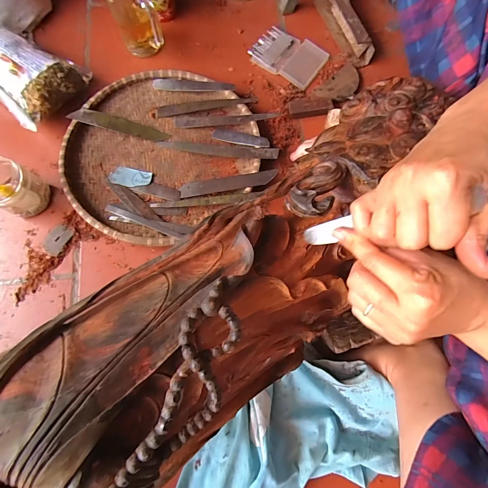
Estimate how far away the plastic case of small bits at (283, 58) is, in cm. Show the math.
Edges: (257, 38), (318, 72)
Physical size: about 14.0 cm
Size in the image = sqrt((318 - 257)^2 + (72 - 38)^2) = 70 px
Focal length: about 300 px
Depth = focal length * physical size / size in the image = 300 * 14.0 / 70 = 60.0 cm
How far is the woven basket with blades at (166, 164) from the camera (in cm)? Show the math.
Edges: (58, 160), (260, 160)
Physical size: about 36.1 cm
Size in the image = 260 - 58 = 202 px
Depth = focal length * physical size / size in the image = 300 * 36.1 / 202 = 53.6 cm
